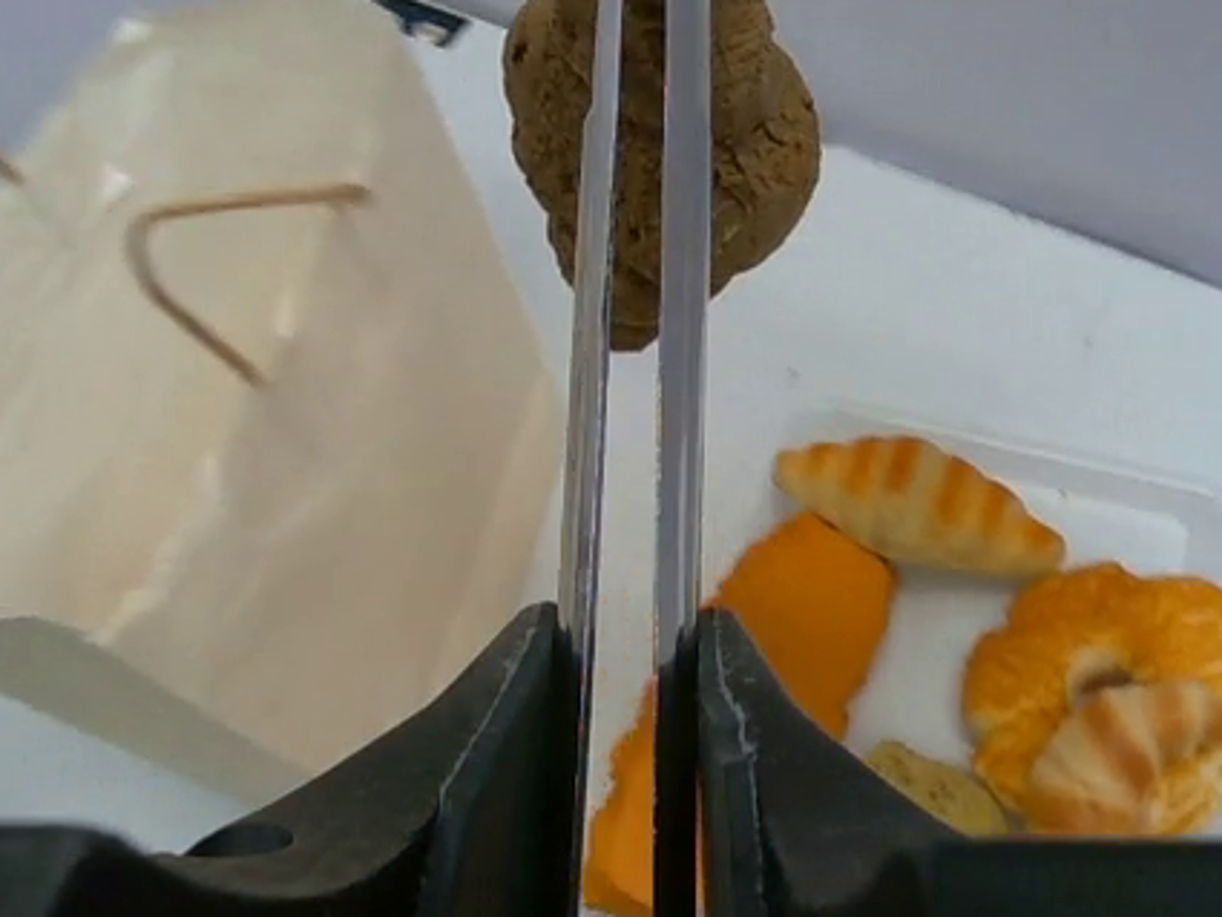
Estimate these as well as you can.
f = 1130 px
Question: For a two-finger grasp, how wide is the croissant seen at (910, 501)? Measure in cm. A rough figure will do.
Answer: Approx. 6 cm

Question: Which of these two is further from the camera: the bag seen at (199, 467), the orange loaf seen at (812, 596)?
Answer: The orange loaf

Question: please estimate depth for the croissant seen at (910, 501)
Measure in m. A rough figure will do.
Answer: Approx. 0.57 m

